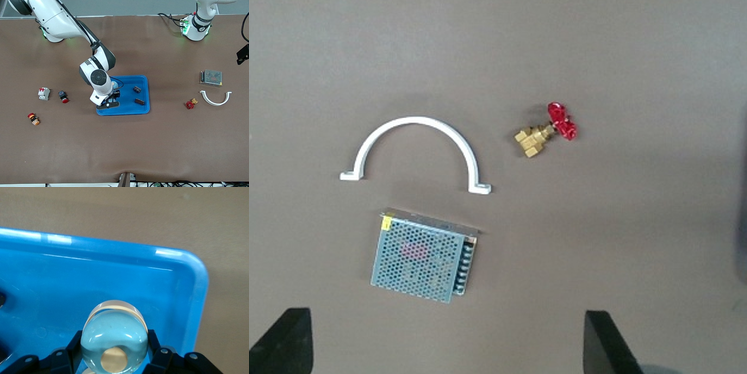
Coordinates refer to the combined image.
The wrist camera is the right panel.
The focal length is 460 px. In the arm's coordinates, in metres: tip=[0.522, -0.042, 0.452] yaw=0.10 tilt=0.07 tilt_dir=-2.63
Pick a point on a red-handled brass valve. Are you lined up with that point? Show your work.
Red-handled brass valve: at (547, 132)
Spot straight below the gripper: (492, 167)
Error right in the picture ≈ 0.072 m
Error up in the picture ≈ 0.047 m
Picture right, in the arm's axes = (cos(yaw), sin(yaw)) = (cos(0.10), sin(0.10)) = (0.995, 0.100)
Picture up, in the arm's axes = (-sin(yaw), cos(yaw)) = (-0.100, 0.995)
Move = error right × picture right + error up × picture up = 0.072 × (0.995, 0.100) + 0.047 × (-0.100, 0.995) = (0.067, 0.054) m
Target = tip + move = (0.522, -0.042) + (0.067, 0.054) = (0.589, 0.012) m
Distance to move = √(0.067² + 0.054²) = 0.086 m
Lined up (within 0.02 m)? 0.086 ≥ 0.02, so no
